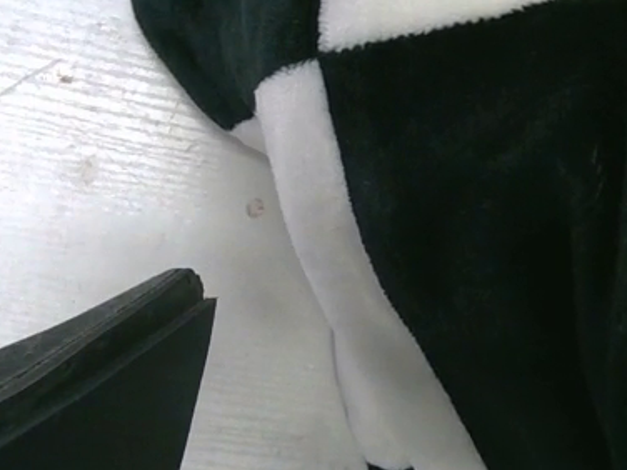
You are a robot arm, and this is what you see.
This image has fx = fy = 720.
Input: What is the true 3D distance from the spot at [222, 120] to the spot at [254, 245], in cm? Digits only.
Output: 4.7
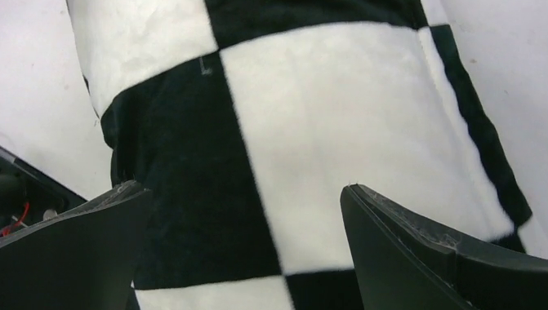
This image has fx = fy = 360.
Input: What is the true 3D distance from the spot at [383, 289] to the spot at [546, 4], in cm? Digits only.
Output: 37.8
